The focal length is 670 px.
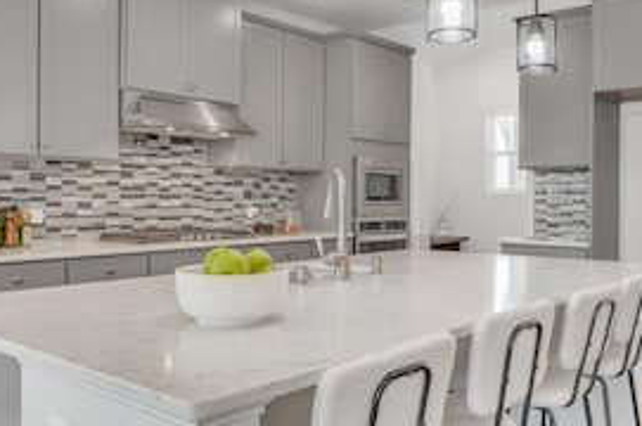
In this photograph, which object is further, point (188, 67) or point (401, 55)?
point (401, 55)

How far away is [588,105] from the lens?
14.9ft

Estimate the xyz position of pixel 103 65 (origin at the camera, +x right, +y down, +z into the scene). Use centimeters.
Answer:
(-120, -82, 373)

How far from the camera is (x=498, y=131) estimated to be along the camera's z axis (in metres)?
6.81

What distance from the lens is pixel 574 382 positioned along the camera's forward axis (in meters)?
2.03

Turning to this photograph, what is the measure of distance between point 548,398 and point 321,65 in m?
3.65

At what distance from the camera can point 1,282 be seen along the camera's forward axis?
302 centimetres

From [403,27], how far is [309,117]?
4.54 ft

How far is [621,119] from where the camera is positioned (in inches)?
189

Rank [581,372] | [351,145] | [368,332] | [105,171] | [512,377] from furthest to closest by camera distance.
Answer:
[351,145] > [105,171] > [581,372] > [512,377] > [368,332]

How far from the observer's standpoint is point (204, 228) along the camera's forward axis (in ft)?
15.3

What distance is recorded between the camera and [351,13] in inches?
212

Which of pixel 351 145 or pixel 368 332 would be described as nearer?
pixel 368 332

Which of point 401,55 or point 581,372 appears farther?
point 401,55

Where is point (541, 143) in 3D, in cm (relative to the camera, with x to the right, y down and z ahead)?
(157, -50, 477)

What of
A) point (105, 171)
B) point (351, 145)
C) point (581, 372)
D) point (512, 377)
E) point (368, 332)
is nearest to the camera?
point (368, 332)

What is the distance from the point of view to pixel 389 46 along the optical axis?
5375 millimetres

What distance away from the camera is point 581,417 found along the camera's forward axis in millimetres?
2798

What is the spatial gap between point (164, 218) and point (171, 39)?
3.82 feet

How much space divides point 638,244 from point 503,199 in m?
2.05

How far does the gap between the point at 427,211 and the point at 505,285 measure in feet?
13.2

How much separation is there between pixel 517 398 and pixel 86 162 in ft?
10.0

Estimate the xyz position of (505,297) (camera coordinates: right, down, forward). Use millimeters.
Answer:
(527, 239, 1911)
